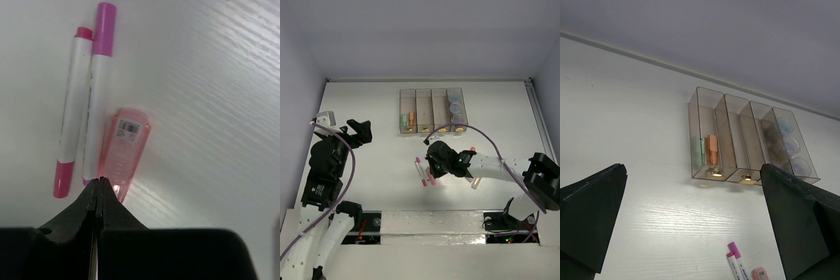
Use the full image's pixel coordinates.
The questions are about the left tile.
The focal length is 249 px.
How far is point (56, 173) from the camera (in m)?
0.189
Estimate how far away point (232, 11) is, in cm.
14.3
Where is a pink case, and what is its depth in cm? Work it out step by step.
Location: (123, 150)
Endpoints: (104, 147), (139, 160)
Size in pixels = √((139 - 104)² + (160 - 147)²) = 37 px
Actual size ≈ 2.6 cm
Distance = focal length × actual size / size in pixels = 249 × 2.6 / 37 = 17.5 cm
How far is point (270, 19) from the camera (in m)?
0.140
